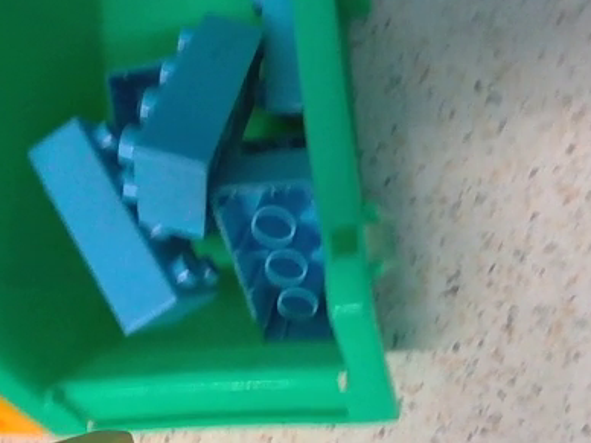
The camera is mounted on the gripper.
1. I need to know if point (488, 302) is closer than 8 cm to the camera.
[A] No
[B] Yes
[A]
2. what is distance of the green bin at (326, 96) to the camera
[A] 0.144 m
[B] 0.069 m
[A]
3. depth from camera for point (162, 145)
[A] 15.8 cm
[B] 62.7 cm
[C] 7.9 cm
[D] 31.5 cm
[A]
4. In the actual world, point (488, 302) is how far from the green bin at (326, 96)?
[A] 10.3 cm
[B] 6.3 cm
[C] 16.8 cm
[A]
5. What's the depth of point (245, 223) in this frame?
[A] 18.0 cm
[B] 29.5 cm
[A]
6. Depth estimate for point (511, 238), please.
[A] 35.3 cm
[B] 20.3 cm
[B]
